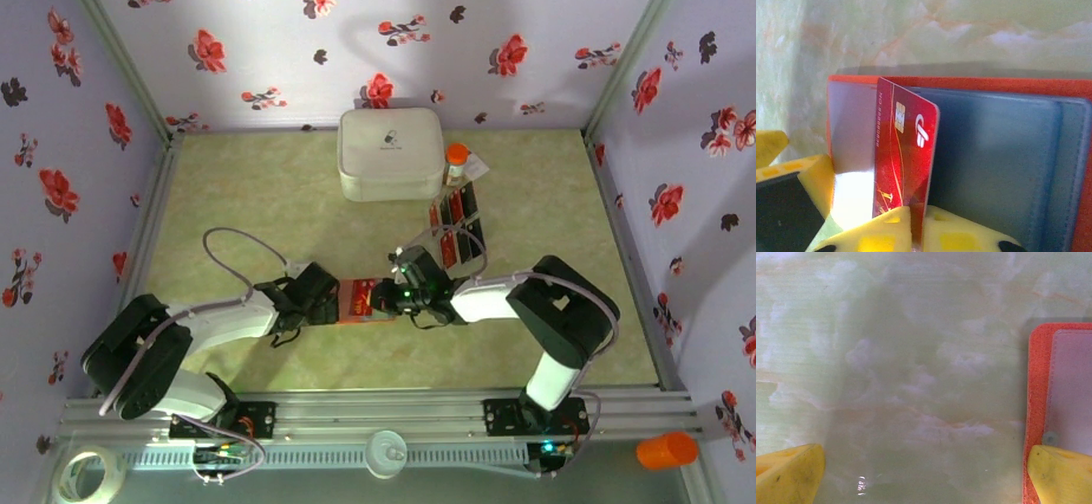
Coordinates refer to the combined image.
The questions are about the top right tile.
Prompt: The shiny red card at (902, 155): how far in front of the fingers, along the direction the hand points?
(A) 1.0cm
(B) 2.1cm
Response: A

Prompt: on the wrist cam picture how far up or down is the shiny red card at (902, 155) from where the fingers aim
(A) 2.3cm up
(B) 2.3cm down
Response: A

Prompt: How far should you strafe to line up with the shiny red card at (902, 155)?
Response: 0.6cm to the left

